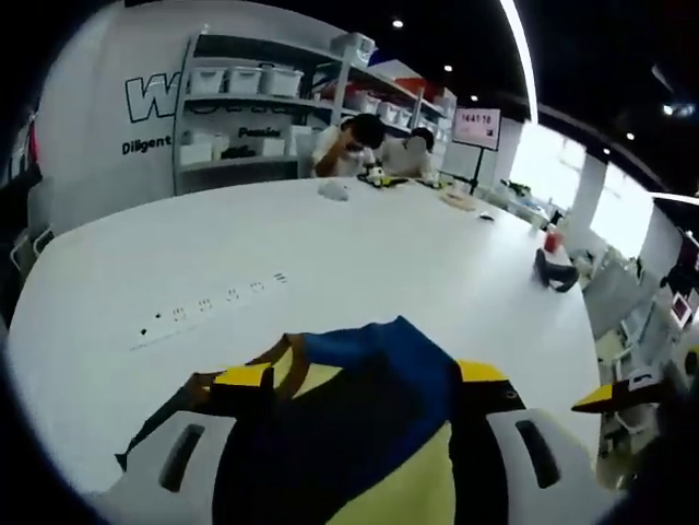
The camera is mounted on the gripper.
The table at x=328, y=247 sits 45.3 centimeters from the camera.
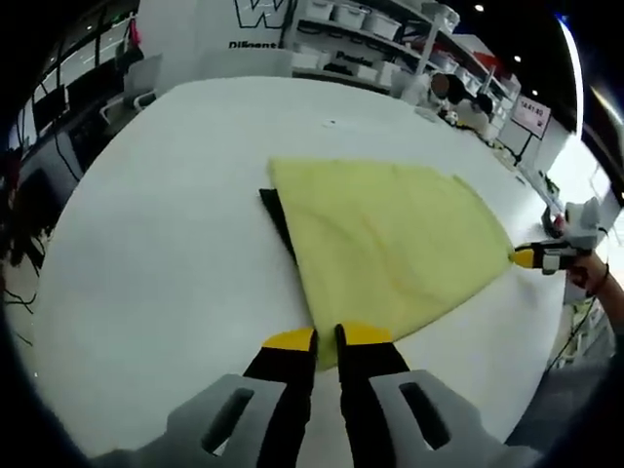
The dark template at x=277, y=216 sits 18.1 centimeters from the camera.
